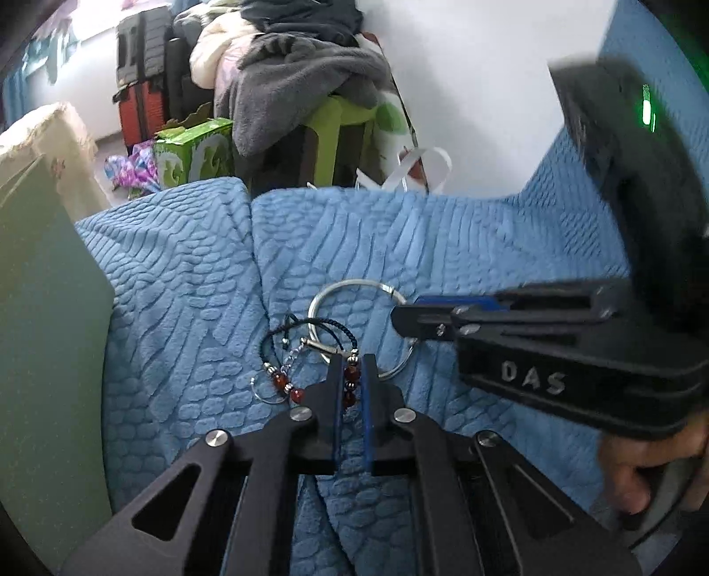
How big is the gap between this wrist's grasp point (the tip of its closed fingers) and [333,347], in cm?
1.6

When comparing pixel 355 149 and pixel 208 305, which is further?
pixel 355 149

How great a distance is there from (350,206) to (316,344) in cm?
13.4

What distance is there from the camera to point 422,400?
13.3 centimetres

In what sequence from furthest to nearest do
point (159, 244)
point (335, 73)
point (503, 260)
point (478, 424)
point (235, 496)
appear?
point (335, 73) > point (503, 260) > point (159, 244) > point (478, 424) > point (235, 496)

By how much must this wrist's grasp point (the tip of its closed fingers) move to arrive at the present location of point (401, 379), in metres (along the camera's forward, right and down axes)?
(0.009, 0.027, 0.012)

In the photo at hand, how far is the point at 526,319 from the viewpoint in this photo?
0.078m

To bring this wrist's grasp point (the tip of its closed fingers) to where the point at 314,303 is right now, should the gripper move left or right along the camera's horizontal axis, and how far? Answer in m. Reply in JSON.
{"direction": "left", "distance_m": 0.021}

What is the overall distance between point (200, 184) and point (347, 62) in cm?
34.2

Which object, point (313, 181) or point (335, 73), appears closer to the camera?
point (335, 73)

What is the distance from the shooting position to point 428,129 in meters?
0.552

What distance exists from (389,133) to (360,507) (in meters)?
0.687

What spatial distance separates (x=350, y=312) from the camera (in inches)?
6.31

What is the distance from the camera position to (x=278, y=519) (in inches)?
1.55

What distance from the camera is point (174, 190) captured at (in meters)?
0.206

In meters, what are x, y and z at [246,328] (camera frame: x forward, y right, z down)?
(0.139, -0.056, 0.019)

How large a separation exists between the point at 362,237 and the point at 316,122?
1.189ft

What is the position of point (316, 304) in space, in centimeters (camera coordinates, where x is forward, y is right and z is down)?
(15.6, -2.0, 0.7)

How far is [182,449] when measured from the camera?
0.093 metres

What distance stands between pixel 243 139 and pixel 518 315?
55.0 centimetres

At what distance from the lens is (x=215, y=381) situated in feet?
0.384

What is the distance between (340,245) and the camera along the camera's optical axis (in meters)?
0.195

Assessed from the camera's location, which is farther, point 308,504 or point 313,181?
point 313,181

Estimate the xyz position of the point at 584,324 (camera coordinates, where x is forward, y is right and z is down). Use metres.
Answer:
(0.061, 0.073, 0.010)

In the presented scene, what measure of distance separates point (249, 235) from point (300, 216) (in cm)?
4.3

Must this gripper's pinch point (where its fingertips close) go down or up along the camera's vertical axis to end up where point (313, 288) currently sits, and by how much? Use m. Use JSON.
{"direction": "up", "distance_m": 0.037}

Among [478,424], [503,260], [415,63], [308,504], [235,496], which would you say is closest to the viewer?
[235,496]
